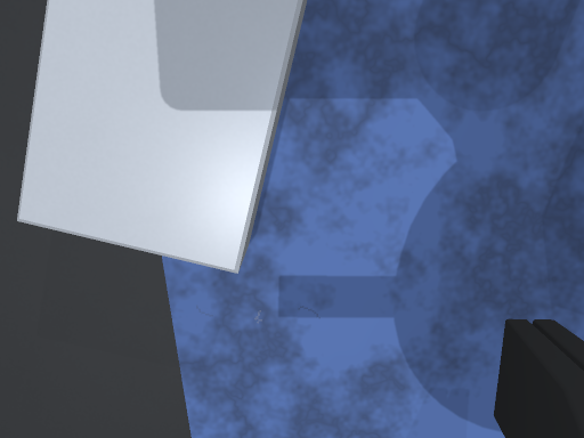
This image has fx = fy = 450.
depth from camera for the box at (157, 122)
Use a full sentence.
The range from the camera to the box at (157, 122) is 7.9 cm.
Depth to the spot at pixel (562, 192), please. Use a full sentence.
The distance between the lens and the spot at pixel (562, 192) is 10.4 cm.
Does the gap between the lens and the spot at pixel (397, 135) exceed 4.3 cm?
Yes.
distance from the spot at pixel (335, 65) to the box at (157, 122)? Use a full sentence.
The distance separating the spot at pixel (335, 65) and the box at (157, 122) is roughly 4.3 cm.
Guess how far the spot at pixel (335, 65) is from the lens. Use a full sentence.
The spot at pixel (335, 65) sits 9.9 cm from the camera.
